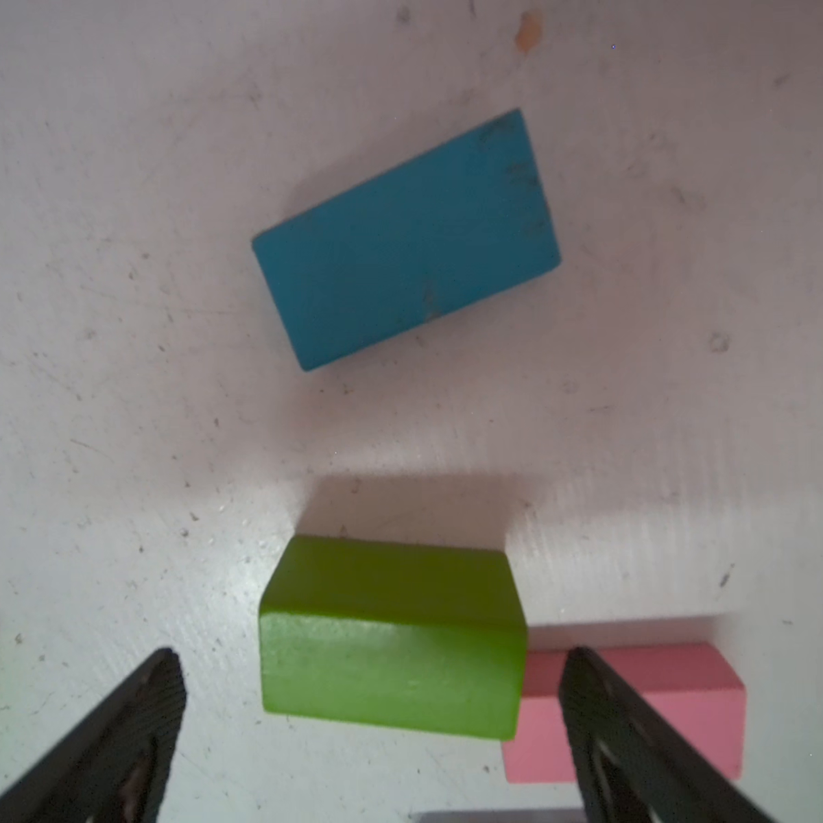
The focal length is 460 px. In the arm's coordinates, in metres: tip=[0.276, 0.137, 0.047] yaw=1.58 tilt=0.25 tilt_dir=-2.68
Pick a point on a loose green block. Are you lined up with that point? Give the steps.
Loose green block: pixel (390, 641)
Going straight down, the gripper lands at: (389, 631)
Gap right in the picture: about 0.000 m
Gap up in the picture: about -0.003 m
Picture right, in the arm's axes = (cos(yaw), sin(yaw)) = (cos(1.58), sin(1.58)) = (-0.009, 1.000)
Picture up, in the arm's axes = (-sin(yaw), cos(yaw)) = (-1.000, -0.009)
Move = gap right * picture right + gap up * picture up = 0.000 * (-0.009, 1.000) + (-0.003) * (-1.000, -0.009) = (0.003, 0.000) m
Target = tip + move = (0.276, 0.137) + (0.003, 0.000) = (0.279, 0.137) m
Length of the move = sqrt(0.003^2 + 0.000^2) = 0.003 m
Lined up (within 0.02 m)? 0.003 < 0.02, so yes
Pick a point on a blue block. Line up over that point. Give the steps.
Blue block: pixel (407, 239)
Going straight down, the gripper lands at: (389, 631)
Gap right in the picture: about 0.003 m
Gap up in the picture: about 0.081 m
Picture right, in the arm's axes = (cos(yaw), sin(yaw)) = (cos(1.58), sin(1.58)) = (-0.009, 1.000)
Picture up, in the arm's axes = (-sin(yaw), cos(yaw)) = (-1.000, -0.009)
Move = gap right * picture right + gap up * picture up = 0.003 * (-0.009, 1.000) + 0.081 * (-1.000, -0.009) = (-0.081, 0.002) m
Target = tip + move = (0.276, 0.137) + (-0.081, 0.002) = (0.195, 0.139) m
Length of the move = sqrt((-0.081)^2 + 0.002^2) = 0.081 m
Lined up already (within 0.02 m)? 0.081 >= 0.02, so no
